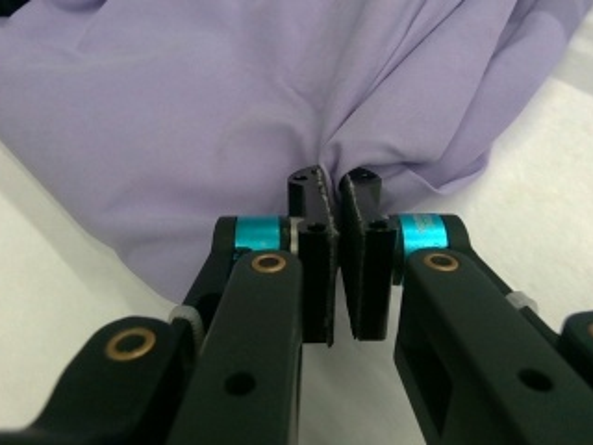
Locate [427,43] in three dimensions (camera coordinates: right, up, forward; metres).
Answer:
(0.038, 0.052, 0.116)

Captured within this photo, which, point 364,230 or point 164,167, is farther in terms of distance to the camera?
point 164,167

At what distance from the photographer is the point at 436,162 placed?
0.117 meters

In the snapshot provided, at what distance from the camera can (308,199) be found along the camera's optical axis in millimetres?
95

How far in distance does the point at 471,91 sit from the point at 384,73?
0.025 m

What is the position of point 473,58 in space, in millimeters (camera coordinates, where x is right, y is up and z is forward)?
(51, 47, 115)

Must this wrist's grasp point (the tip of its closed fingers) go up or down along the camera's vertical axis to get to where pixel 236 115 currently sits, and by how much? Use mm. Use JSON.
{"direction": "up", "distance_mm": 40}

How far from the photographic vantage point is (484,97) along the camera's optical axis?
0.122 metres

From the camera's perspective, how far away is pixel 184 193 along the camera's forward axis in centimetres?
12.4

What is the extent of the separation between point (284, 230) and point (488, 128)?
0.075 metres

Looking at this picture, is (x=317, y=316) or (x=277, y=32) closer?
(x=317, y=316)

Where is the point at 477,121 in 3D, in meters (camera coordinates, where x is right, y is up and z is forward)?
(0.054, 0.030, 0.120)

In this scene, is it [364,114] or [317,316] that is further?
[364,114]

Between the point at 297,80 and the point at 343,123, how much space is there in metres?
0.026

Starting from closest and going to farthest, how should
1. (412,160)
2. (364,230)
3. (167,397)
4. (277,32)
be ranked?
1. (167,397)
2. (364,230)
3. (412,160)
4. (277,32)

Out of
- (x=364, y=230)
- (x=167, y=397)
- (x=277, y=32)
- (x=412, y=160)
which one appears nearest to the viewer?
(x=167, y=397)

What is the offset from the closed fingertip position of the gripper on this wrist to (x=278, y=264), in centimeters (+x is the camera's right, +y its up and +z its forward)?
(-1.2, -0.1, -3.8)

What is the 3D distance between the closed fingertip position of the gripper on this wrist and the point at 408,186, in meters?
0.029

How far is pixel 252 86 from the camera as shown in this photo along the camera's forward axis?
131mm

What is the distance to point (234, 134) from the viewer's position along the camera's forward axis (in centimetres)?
12.6

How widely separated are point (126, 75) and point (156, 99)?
0.052 feet

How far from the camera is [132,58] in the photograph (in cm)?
13.9

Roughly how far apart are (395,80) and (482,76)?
26 mm

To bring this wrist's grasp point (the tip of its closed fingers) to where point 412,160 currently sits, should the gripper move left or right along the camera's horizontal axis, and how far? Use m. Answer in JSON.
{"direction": "right", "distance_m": 0.023}

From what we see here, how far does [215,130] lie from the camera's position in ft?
0.414

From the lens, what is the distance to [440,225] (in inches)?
3.42

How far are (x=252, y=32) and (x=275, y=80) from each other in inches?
0.87
